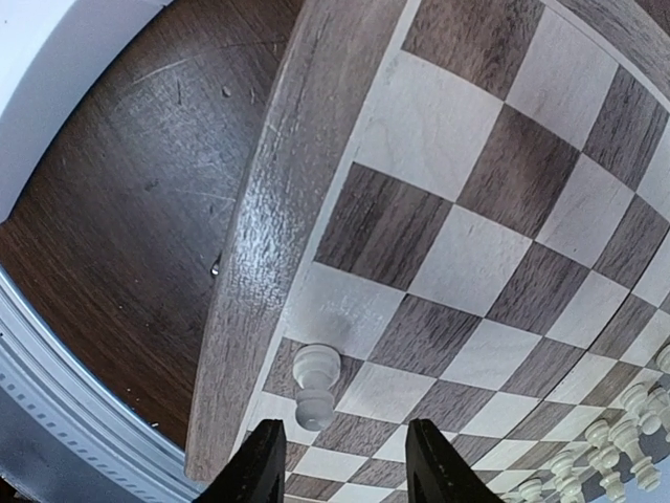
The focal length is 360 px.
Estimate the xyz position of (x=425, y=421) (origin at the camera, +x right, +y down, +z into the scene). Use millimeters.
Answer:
(23, 47, 87)

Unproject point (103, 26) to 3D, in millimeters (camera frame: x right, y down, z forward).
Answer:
(-79, -74, 84)

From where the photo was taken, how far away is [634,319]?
0.113 meters

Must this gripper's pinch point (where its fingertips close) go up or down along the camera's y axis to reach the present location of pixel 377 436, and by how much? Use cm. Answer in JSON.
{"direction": "down", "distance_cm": 2.7}

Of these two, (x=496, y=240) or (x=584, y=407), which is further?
(x=584, y=407)

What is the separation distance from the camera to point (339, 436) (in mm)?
140

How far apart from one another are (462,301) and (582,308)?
0.051 meters

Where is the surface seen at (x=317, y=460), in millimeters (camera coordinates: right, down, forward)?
(-11, 102, 150)

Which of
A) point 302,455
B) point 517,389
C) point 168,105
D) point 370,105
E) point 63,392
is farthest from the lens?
point 63,392

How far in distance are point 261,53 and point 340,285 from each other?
75mm

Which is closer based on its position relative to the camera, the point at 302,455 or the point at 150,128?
the point at 150,128

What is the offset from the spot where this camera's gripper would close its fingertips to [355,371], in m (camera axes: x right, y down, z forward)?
(0.004, -0.011, 0.028)

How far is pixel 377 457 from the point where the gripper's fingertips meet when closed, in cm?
7.3

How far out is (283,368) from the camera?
12.0 cm

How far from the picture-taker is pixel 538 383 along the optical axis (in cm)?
12.6

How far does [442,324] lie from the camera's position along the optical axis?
0.363 feet

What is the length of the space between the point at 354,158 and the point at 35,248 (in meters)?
0.156

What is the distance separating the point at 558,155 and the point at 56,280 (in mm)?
210

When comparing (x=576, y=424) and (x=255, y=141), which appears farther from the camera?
(x=576, y=424)

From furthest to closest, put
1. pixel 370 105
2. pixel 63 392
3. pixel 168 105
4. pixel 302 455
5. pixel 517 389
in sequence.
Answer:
pixel 63 392 > pixel 302 455 > pixel 517 389 > pixel 168 105 > pixel 370 105

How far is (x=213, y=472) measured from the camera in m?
0.162

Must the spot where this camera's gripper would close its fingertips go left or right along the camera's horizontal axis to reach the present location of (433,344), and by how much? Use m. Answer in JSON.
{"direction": "right", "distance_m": 0.030}

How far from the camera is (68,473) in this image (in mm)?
238

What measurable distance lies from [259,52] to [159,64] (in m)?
0.034

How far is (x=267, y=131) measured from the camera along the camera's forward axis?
0.085m

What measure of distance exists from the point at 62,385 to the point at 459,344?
0.235 metres

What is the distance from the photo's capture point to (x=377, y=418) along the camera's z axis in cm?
13.3
